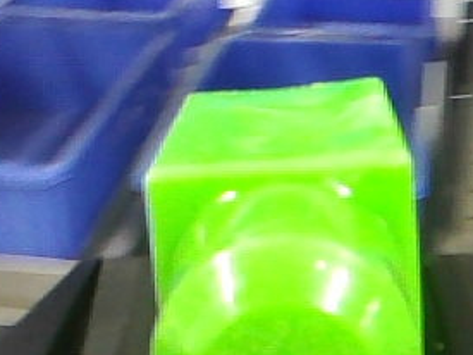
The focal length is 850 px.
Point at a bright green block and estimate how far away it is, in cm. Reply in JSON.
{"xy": [288, 345], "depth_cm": 9.2}
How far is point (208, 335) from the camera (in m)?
0.09
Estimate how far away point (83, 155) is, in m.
1.09
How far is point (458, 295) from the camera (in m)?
0.10
